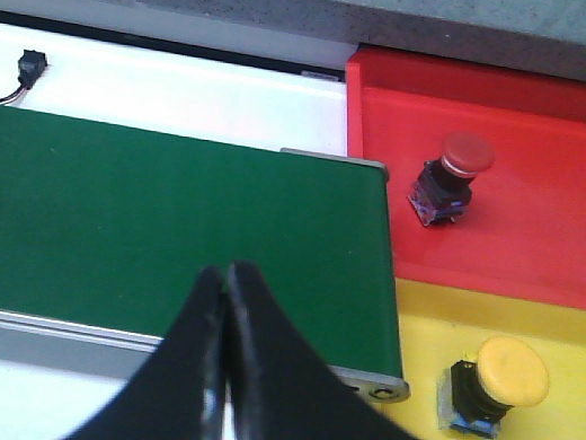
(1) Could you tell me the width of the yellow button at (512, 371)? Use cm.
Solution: 3.6 cm
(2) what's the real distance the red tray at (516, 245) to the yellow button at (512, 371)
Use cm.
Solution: 16.6 cm
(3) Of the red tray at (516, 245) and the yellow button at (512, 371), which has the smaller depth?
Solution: the yellow button
